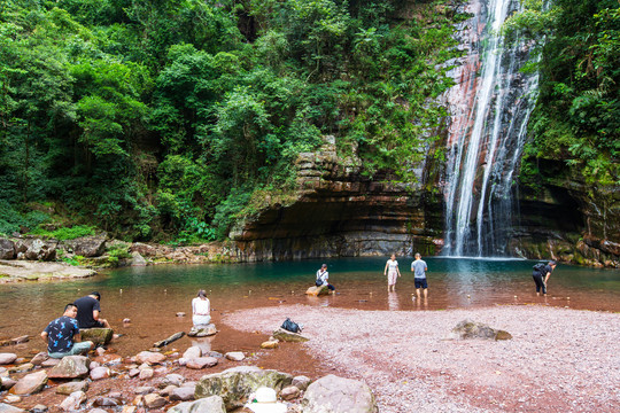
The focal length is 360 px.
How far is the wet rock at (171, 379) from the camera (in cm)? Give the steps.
Opposite edges: (161, 379), (184, 379)
True span ≈ 37.9 cm
Apparent span = 184 - 161 = 23 px
Distance from the camera = focal length * true span / apparent span = 360 * 37.9 / 23 = 593.2 cm
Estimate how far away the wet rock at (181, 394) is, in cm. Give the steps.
Opposite edges: (169, 394), (194, 394)
True span ≈ 37.1 cm
Apparent span = 194 - 169 = 25 px
Distance from the camera = focal length * true span / apparent span = 360 * 37.1 / 25 = 534.2 cm
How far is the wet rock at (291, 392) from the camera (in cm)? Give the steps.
Opposite edges: (279, 395), (300, 391)
True span ≈ 32.3 cm
Apparent span = sqrt((300 - 279)^2 + (395 - 391)^2) = 21 px
Distance from the camera = focal length * true span / apparent span = 360 * 32.3 / 21 = 553.7 cm
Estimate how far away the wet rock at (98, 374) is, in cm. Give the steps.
Opposite edges: (89, 375), (110, 370)
True span ≈ 37.3 cm
Apparent span = sqrt((110 - 89)^2 + (375 - 370)^2) = 22 px
Distance from the camera = focal length * true span / apparent span = 360 * 37.3 / 22 = 610.4 cm
